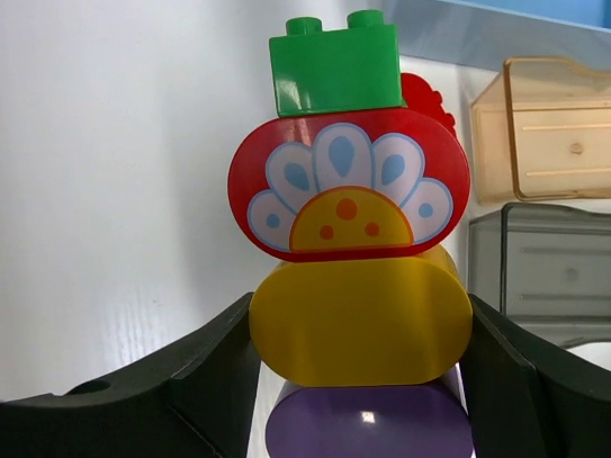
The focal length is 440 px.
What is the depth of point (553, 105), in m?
0.31
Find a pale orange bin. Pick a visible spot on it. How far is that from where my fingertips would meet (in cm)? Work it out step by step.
Where the fingertips would meet: at (359, 305), depth ≈ 14.9 cm
Pale orange bin: at (564, 131), depth ≈ 31.1 cm
Forward = object depth - fingertip depth = 31.1 - 14.9 = 16.2 cm
Right of the fingertips ≈ 14.1 cm
Down from the fingertips ≈ -9.9 cm
Straight-line distance = √(forward² + right² + down²) = √(16.2² + 14.1² + (-9.9)²) = 23.6 cm
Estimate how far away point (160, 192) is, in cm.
27.7
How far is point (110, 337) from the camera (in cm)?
27.0
